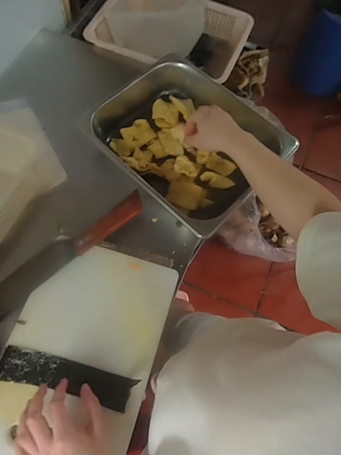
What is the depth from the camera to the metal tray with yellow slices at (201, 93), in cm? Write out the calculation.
Edge pixels: (128, 84), (248, 198)
Physical span parallel to the image plane ~ 31.8 cm
Apparent span = sqrt((248 - 128)**2 + (198 - 84)**2) = 166 px
Focal length ~ 290 px
Distance = focal length * physical span / apparent span = 290 * 31.8 / 166 = 55.6 cm
